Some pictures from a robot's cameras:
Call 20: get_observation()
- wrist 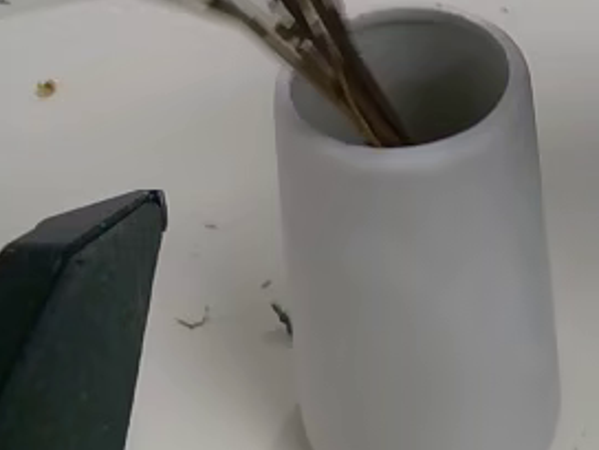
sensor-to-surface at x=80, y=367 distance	3.1 in.
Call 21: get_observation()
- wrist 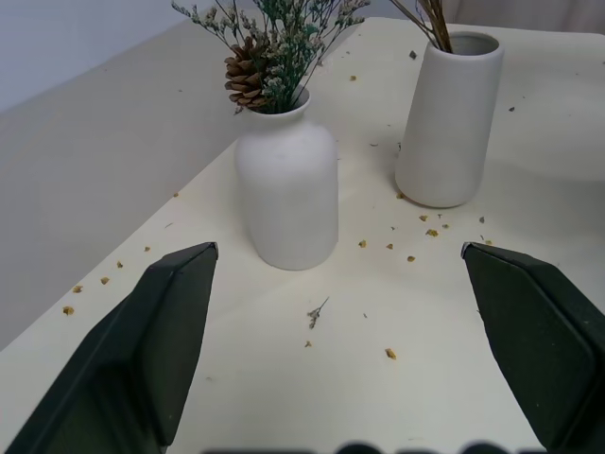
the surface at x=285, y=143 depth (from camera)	9.5 in.
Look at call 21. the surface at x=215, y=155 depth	17.6 in.
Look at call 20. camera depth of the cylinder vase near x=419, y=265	7.4 in.
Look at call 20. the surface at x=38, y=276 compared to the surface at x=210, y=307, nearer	The surface at x=38, y=276.
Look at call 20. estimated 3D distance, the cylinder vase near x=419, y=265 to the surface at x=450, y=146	1.2 in.
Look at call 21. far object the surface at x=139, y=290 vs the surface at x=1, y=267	The surface at x=1, y=267.
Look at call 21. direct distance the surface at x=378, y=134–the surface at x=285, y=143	9.3 in.
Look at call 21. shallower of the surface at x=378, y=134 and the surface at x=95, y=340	The surface at x=95, y=340.
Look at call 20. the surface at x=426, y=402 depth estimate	8.6 in.
